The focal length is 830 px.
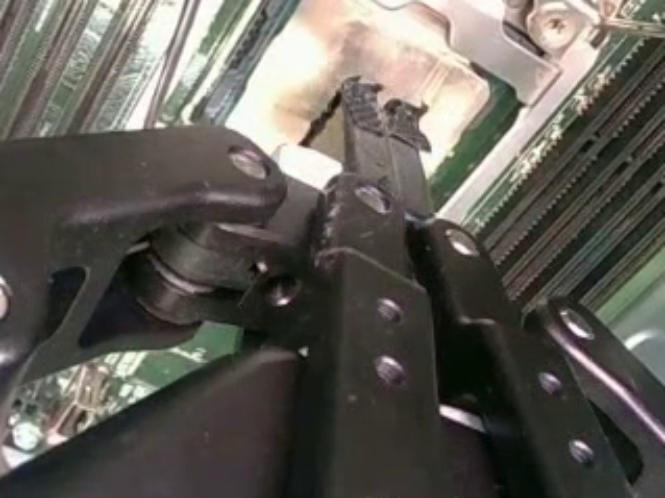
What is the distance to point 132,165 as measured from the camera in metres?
0.098

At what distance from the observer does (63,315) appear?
93 mm

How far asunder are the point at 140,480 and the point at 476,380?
47 mm

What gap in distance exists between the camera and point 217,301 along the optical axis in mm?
110

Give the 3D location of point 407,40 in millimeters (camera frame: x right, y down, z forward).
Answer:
(14, -40, 156)

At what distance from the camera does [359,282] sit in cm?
9.5

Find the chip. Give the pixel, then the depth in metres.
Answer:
[340, 32], 0.155 metres

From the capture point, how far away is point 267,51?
0.157m

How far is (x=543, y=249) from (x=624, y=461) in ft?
0.294

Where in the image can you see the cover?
(480, 9)

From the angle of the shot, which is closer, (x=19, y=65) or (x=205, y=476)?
(x=205, y=476)

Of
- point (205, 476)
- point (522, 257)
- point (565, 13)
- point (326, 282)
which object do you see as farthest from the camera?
point (522, 257)

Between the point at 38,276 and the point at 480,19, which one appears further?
the point at 480,19

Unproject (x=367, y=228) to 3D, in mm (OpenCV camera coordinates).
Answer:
(5, -3, 117)

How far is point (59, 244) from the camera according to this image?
8.3cm

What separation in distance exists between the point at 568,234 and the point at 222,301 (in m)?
0.106

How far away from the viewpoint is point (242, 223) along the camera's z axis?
0.108 meters

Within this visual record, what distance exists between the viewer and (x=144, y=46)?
16.2 centimetres

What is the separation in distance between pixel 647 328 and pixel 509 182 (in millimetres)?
53
